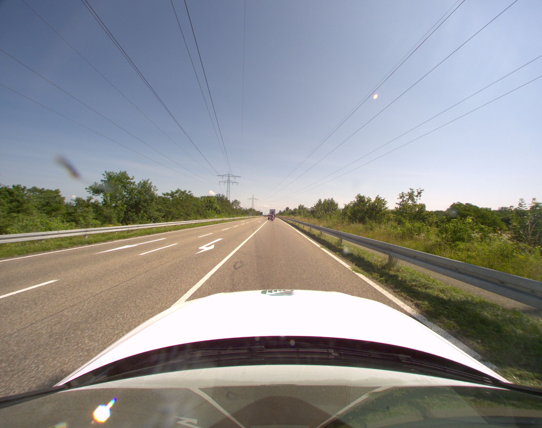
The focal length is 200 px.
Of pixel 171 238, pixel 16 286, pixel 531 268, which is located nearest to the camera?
pixel 16 286

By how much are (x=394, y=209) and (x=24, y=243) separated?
23638 millimetres

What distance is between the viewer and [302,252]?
26.5ft

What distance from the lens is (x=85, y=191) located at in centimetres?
2427

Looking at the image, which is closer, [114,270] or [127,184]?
[114,270]

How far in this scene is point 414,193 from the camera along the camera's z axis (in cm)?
1595

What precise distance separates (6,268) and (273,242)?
9.31m

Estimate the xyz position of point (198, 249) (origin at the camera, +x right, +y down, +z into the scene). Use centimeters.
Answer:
(-331, 156, 883)

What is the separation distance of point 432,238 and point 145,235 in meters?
17.4

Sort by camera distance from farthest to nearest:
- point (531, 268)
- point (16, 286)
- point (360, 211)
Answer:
point (360, 211) → point (531, 268) → point (16, 286)

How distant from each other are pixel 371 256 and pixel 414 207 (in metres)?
12.1

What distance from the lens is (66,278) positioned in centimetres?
484

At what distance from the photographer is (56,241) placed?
30.7 feet

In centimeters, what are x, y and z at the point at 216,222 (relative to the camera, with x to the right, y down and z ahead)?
(-966, 149, 3336)

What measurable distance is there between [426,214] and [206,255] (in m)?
16.4

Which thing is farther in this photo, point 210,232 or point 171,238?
point 210,232

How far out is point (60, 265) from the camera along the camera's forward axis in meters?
6.07

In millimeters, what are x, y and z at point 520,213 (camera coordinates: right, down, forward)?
(10064, 28, 8319)

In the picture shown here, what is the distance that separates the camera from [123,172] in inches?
1058

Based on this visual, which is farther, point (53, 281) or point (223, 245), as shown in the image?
point (223, 245)

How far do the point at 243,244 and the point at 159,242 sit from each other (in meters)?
4.71

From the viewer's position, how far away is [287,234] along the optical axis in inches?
598

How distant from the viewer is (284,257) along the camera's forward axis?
23.6 feet
